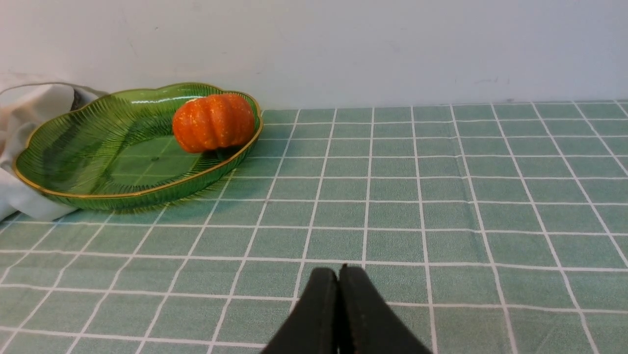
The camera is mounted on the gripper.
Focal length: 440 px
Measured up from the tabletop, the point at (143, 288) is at 0.0 centimeters.
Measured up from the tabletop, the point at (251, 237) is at 0.0 centimeters.
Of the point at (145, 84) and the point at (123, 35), the point at (145, 84) is lower.
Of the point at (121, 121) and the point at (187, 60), the point at (187, 60) is higher.
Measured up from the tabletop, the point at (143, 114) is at 1.8 centimeters.
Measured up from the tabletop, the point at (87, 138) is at 1.7 centimeters.
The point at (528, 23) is 9.2 centimeters above the tabletop.
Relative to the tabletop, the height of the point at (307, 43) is 8.4 centimeters.
